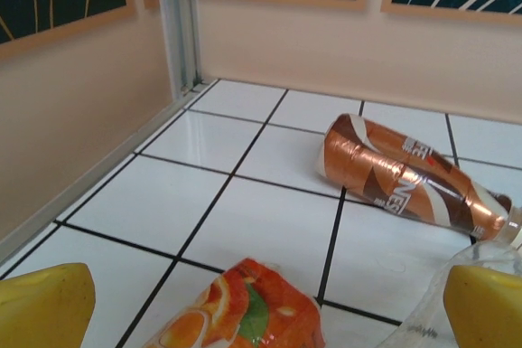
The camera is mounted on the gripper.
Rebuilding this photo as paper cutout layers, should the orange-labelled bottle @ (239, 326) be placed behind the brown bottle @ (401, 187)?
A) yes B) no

B

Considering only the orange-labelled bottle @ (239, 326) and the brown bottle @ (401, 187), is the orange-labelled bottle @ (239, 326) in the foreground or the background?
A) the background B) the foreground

B

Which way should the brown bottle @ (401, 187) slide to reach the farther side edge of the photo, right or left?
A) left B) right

A

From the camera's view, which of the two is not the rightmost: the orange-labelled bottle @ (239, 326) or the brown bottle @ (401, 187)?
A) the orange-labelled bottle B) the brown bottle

A

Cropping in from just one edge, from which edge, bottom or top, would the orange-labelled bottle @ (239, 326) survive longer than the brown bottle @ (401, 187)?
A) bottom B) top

B

